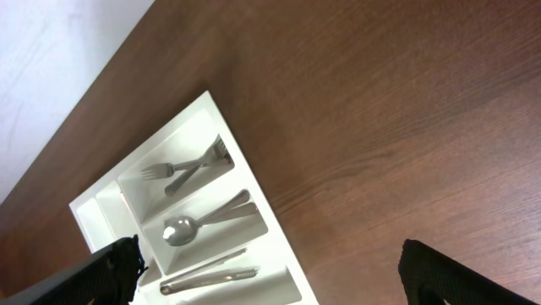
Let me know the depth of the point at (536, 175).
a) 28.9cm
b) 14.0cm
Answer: a
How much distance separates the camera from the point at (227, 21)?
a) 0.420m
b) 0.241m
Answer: a
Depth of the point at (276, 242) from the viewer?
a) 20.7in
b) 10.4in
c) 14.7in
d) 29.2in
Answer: c
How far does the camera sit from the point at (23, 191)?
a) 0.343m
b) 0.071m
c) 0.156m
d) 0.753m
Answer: d
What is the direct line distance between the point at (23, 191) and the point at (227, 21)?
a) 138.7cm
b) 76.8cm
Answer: b
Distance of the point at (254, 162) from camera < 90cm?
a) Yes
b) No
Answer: a
